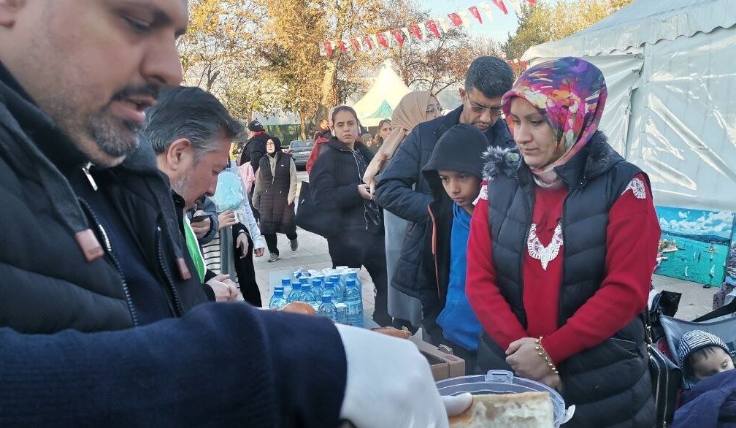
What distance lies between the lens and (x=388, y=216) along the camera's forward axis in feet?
14.0

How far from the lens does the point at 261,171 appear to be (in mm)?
8102

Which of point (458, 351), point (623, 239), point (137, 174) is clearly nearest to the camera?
point (137, 174)

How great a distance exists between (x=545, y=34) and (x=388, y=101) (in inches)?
1287

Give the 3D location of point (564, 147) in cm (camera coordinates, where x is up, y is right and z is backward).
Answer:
(26, 75, -222)

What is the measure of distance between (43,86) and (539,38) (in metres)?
49.0

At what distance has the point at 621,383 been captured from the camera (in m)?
2.07

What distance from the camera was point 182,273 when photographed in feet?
3.58

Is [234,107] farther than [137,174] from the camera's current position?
Yes

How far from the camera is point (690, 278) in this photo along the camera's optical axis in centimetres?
644

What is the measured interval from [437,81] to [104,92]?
33.4m

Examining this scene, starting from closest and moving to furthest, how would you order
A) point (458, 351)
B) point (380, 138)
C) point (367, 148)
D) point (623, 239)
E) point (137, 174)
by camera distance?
point (137, 174)
point (623, 239)
point (458, 351)
point (367, 148)
point (380, 138)

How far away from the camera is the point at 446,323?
2.82 meters

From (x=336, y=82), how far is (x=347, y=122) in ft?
68.1

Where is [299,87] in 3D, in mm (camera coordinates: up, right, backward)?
(5387, -2936, -24641)

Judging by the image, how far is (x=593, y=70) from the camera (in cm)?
233

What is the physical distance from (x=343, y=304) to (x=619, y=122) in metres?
6.64

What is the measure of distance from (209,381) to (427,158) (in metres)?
3.09

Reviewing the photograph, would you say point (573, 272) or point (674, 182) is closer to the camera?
point (573, 272)

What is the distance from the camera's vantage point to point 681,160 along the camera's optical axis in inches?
293

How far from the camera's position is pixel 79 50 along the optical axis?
29.6 inches

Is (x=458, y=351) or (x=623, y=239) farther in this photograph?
(x=458, y=351)

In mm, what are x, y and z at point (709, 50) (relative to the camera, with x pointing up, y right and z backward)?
(1932, 4021, -6864)
